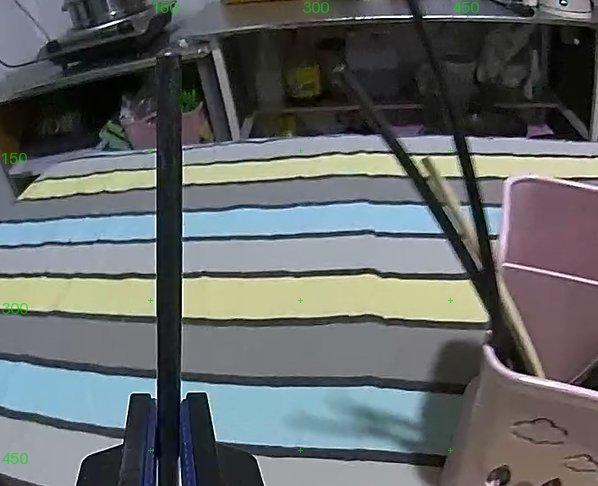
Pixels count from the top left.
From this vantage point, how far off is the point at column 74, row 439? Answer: 0.28 m
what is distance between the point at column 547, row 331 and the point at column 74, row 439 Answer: 0.28 m
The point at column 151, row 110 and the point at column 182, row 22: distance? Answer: 0.31 m
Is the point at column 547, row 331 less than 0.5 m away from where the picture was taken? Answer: yes
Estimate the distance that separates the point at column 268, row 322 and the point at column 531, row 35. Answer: 1.42 m
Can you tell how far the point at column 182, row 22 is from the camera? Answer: 1.34 m
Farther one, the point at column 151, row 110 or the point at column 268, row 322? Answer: the point at column 151, row 110
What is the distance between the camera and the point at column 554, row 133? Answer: 1.37 m
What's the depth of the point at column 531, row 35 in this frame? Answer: 1.33 m
